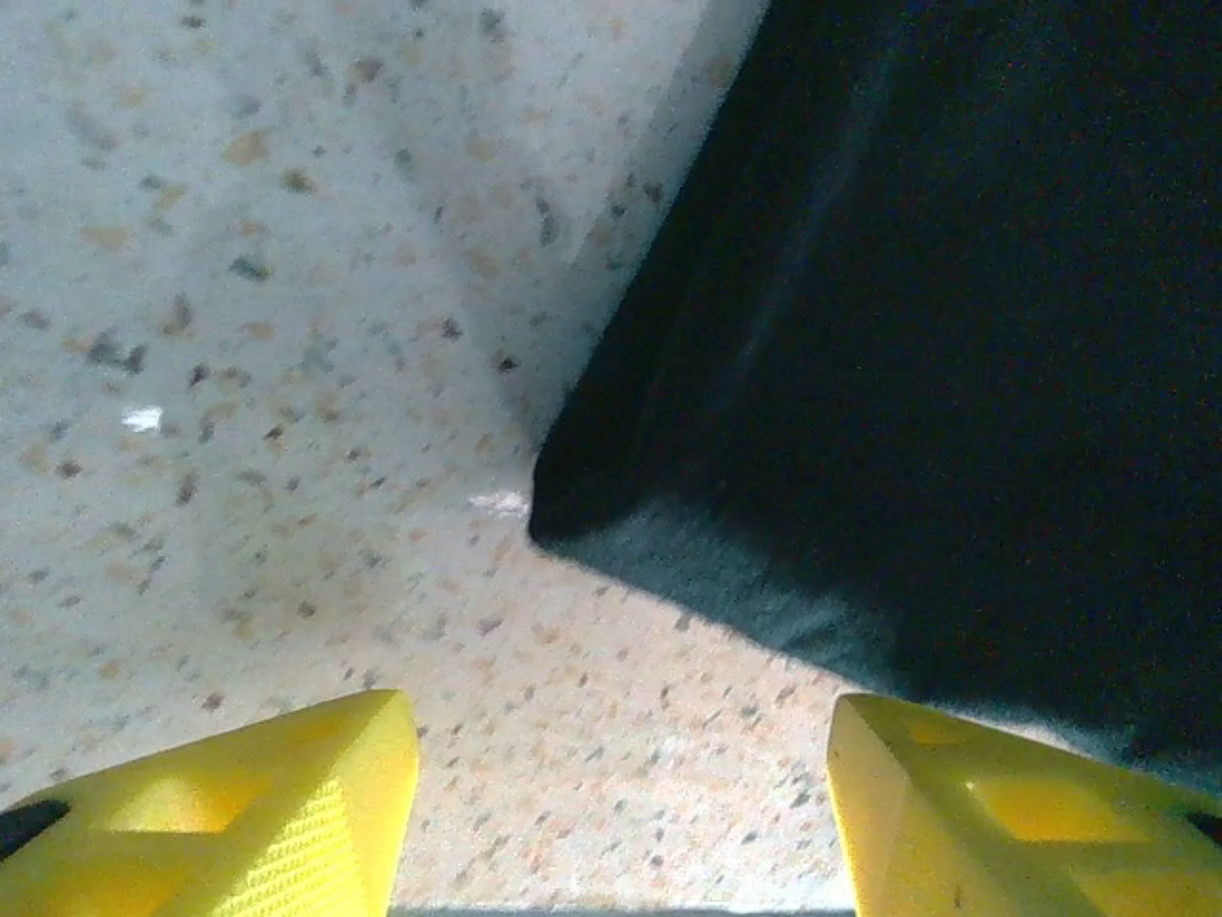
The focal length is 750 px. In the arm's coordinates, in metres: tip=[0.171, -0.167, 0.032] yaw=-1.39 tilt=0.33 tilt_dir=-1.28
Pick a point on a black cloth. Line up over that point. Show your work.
Black cloth: at (888, 419)
Going straight down, the gripper lands at: (571, 618)
Error right in the image ~ 0.049 m
Error up in the image ~ 0.029 m
Image right, in the arm's axes = (cos(yaw), sin(yaw)) = (cos(-1.39), sin(-1.39)) = (0.180, -0.984)
Image up, in the arm's axes = (-sin(yaw), cos(yaw)) = (0.984, 0.180)
Move = error right * image right + error up * image up = 0.049 * (0.180, -0.984) + 0.029 * (0.984, 0.180) = (0.037, -0.043) m
New position = tip + move = (0.171, -0.167) + (0.037, -0.043) = (0.208, -0.210) m
Distance to move = sqrt(0.037**2 + (-0.043)**2) = 0.057 m
Lined up to begin with (within 0.02 m)? 0.057 >= 0.02, so no
